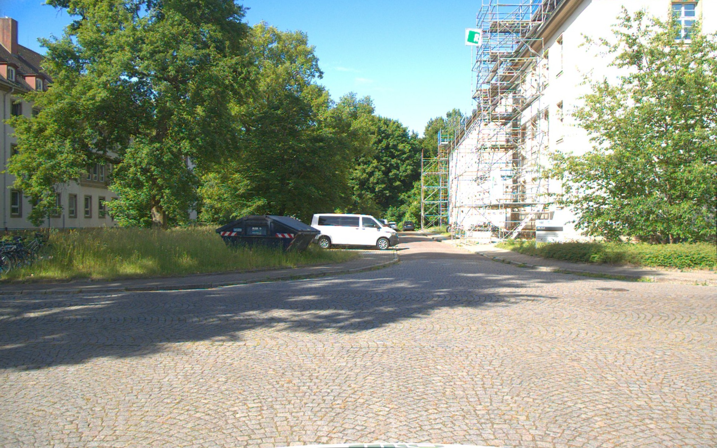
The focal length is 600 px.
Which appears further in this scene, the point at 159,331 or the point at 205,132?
the point at 205,132

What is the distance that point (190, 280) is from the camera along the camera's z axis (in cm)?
1689

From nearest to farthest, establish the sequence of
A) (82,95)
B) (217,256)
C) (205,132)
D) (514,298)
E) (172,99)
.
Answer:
1. (514,298)
2. (217,256)
3. (172,99)
4. (205,132)
5. (82,95)

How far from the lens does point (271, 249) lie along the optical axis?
21327mm

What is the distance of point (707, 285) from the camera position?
15347 millimetres

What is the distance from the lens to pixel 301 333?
26.9ft

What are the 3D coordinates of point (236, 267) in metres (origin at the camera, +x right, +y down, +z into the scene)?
(-3.96, 1.40, 18.76)

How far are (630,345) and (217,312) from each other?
20.6 ft

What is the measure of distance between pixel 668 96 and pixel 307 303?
59.4ft

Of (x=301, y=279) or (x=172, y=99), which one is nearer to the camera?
(x=301, y=279)

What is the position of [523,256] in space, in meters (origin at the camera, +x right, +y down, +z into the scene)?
(6.85, 1.47, 25.93)

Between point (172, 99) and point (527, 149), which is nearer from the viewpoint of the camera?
point (172, 99)

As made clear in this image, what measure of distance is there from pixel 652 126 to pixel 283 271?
16194 mm

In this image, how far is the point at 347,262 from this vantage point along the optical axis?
23100 millimetres

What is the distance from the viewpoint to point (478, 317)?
9610 mm

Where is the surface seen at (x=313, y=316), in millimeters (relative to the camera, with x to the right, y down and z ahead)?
(-815, 1466, 9716)

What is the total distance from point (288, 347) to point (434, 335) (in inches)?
79.2

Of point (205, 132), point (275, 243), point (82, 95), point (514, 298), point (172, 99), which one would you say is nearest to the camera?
point (514, 298)

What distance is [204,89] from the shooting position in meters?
35.3

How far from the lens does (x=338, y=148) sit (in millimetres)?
52591

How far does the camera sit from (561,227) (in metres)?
28.1

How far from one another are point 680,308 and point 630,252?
1049 centimetres

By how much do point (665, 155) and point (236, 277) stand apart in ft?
49.7
